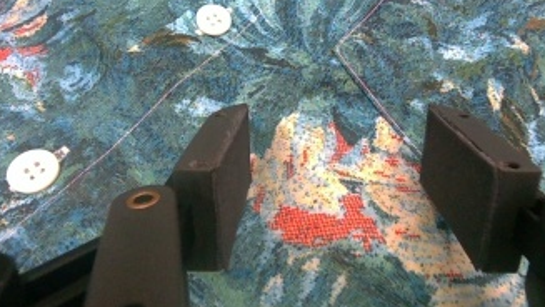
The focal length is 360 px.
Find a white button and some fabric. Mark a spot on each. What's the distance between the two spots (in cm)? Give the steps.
White button: at (32, 169), depth ≈ 10.8 cm
Fabric: at (484, 14), depth ≈ 14.1 cm
Offset across the image ≈ 16.2 cm
Depth offset = 14.1 - 10.8 = 3.3 cm
Total distance = √(offset across the image² + depth offset²) = √(16.2² + 3.3²) = 16.5 cm
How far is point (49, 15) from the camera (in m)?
0.138
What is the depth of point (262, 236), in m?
0.094
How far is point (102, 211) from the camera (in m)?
0.103
